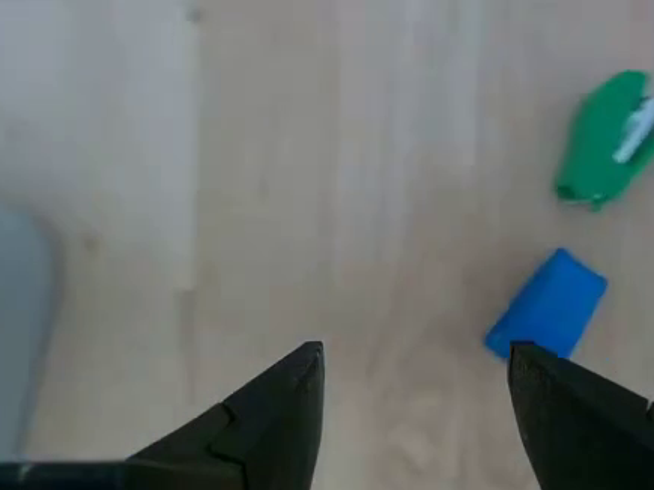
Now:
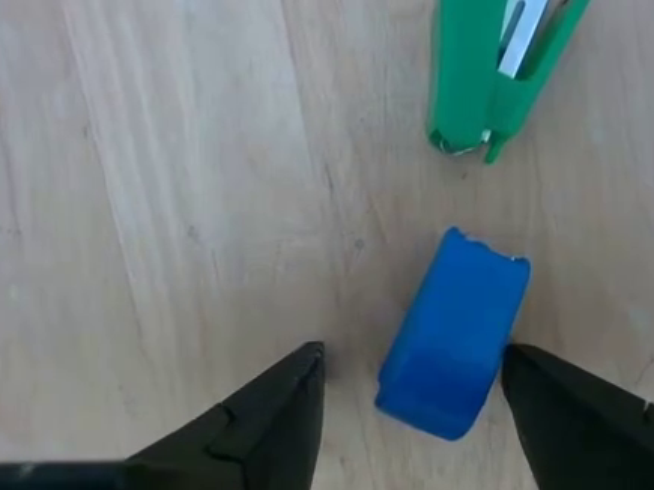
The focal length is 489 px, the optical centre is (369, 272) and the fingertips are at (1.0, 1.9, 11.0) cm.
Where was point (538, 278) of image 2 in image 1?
[606, 298]
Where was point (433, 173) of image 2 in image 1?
[553, 213]
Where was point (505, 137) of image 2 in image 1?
[608, 198]
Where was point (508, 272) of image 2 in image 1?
[592, 285]
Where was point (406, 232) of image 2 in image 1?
[527, 246]
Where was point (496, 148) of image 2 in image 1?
[601, 204]
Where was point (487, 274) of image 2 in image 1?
[578, 283]
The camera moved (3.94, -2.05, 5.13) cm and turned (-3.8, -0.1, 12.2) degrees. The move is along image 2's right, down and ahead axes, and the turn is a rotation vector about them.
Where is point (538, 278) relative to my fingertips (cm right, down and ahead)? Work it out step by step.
Match in image 1: (606, 298)
Lens distortion: small
Corrected for the turn = (606, 298) rotated by (3.8, 0.1, -12.2) degrees = (604, 215)
Shift in x = 604 - 538 = 66 px
Pixels from centre = 604 - 369 = 235 px
Depth = (focal length × move right - pixels from centre × move ahead) / shift = (489 × 3.94 - 235 × 5.13) / 66 = (1926.66 - 1205.55) / 66 = 721.11 / 66 = 10.9 cm
Right of the camera = (x - centre x) × depth / focal length = (538 - 369) × 10.9 / 489 = 3.8 cm
Down from the camera = (y - centre y) × depth / focal length = (278 - 272) × 10.9 / 489 = 0.1 cm
From the fingertips = (right, down, depth) - fingertips = (3.8, 0.1, 10.9) - (1.0, 1.9, 11.0) = (2.8, -1.8, -0.1) cm
Is that point where the fingertips would close? maybe
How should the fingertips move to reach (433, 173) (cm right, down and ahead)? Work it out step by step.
Match in image 1: (553, 213)
Lens distortion: small
Corrected for the turn = (553, 213) rotated by (3.8, 0.1, -12.2) degrees = (536, 142)
Shift in x = 536 - 433 = 103 px
Pixels from centre = 536 - 369 = 167 px
Depth = (focal length × move right - pixels from centre × move ahead) / shift = (489 × 3.94 - 167 × 5.13) / 103 = (1926.66 - 856.71) / 103 = 1069.95 / 103 = 10.4 cm
Right of the camera = (x - centre x) × depth / focal length = (433 - 369) × 10.4 / 489 = 1.4 cm
Down from the camera = (y - centre y) × depth / focal length = (173 - 272) × 10.4 / 489 = -2.1 cm
From the fingertips = (right, down, depth) - fingertips = (1.4, -2.1, 10.4) - (1.0, 1.9, 11.0) = (0.4, -4.0, -0.6) cm
Is that point where the fingertips would close? no
